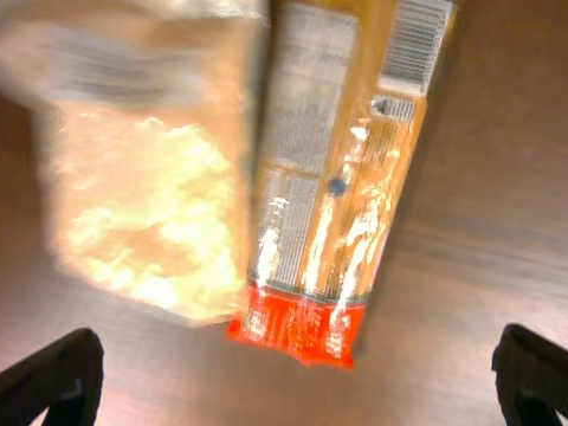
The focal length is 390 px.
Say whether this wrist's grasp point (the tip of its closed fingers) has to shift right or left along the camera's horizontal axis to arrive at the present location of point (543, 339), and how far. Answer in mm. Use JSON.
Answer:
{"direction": "right", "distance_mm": 51}

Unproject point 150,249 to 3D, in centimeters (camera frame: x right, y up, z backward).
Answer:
(-8.4, -2.3, -25.1)

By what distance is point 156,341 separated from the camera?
12.93 inches

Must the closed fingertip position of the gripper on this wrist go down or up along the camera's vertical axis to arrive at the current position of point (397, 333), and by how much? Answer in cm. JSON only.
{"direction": "down", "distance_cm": 5.7}

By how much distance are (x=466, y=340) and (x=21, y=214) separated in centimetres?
34.7

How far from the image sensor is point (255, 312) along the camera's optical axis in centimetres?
26.5

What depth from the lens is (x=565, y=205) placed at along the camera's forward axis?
0.23 meters

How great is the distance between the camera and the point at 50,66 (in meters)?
0.19

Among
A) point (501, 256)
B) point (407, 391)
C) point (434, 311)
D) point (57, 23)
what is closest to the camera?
point (57, 23)

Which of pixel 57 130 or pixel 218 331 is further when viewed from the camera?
pixel 218 331

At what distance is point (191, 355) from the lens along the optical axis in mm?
328

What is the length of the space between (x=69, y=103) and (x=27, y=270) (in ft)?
0.62

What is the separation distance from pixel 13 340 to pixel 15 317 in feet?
0.09

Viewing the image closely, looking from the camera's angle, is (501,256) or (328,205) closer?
(328,205)

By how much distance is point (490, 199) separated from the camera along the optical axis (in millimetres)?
234

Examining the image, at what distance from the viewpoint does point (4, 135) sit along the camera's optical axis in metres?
0.28

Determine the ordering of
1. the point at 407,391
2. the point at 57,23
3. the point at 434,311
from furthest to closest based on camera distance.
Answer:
the point at 407,391
the point at 434,311
the point at 57,23

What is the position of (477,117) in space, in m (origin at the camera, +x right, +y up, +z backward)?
(0.115, 0.057, -0.218)

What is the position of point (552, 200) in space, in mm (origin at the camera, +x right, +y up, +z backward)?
(169, 8, -227)

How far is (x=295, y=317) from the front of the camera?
26.0cm

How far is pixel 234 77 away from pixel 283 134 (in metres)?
0.04

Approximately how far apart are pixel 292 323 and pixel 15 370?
20.2 centimetres

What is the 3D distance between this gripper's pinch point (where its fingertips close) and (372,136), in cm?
14.1

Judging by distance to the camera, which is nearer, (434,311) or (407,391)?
(434,311)

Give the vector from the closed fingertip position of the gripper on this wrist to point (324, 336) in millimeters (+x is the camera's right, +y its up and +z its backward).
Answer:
(22, -51, -169)

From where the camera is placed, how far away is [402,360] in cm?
29.2
